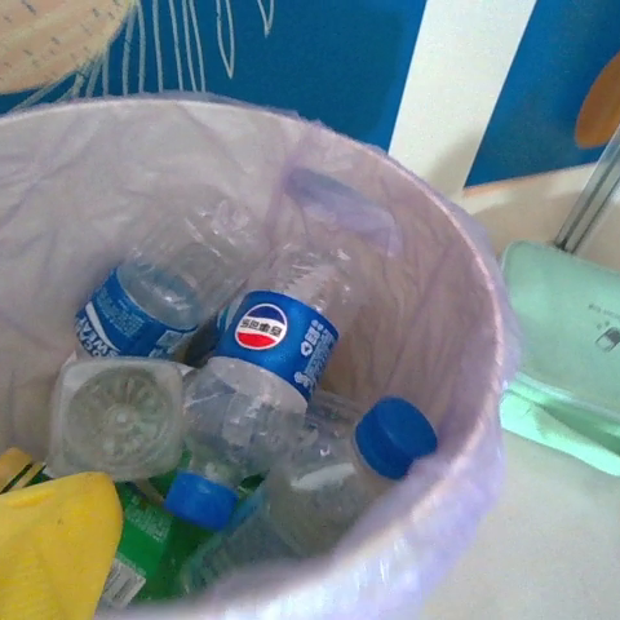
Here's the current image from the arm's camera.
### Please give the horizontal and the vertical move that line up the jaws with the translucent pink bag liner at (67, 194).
Left 16.8 centimeters and up 0.8 centimeters

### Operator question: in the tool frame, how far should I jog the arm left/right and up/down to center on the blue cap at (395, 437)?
Right 1.0 centimeters and down 6.1 centimeters

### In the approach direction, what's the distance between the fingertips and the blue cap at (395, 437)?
9.0 centimeters

